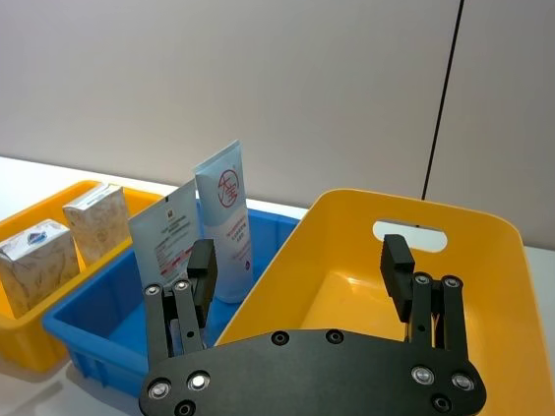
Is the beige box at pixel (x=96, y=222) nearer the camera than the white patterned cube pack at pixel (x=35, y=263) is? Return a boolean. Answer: False
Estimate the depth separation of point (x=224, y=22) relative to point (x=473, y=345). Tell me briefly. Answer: 13.1 cm more distance.
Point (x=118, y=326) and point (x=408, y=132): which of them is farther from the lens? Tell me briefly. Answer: I think point (x=408, y=132).
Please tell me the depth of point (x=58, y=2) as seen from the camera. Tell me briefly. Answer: Point (x=58, y=2) sits about 56.6 cm away.
